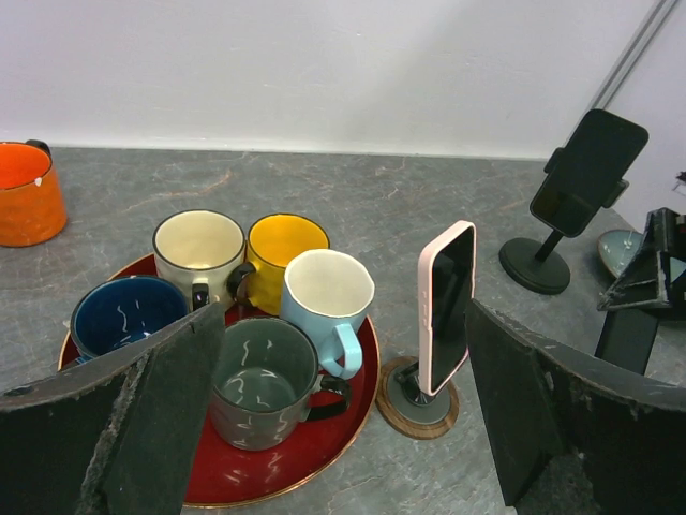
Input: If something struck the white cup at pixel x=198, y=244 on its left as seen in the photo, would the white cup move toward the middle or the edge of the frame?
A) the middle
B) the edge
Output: A)
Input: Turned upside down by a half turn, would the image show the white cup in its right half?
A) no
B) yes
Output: B)
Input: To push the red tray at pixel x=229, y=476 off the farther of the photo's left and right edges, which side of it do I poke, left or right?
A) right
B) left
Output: B)
